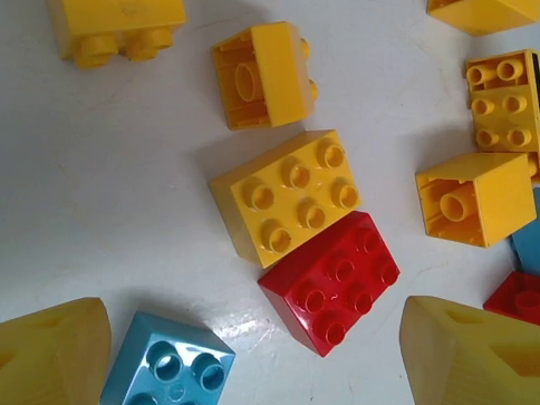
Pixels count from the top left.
In a horizontally flipped, selfie-style version of this photo, is the light-blue lego seen at <169, 375> on the left or right? -> right
For a person facing the camera, which one is on their right, the light-blue lego seen at <169, 375> or the red lego seen at <330, 280>? -> the light-blue lego
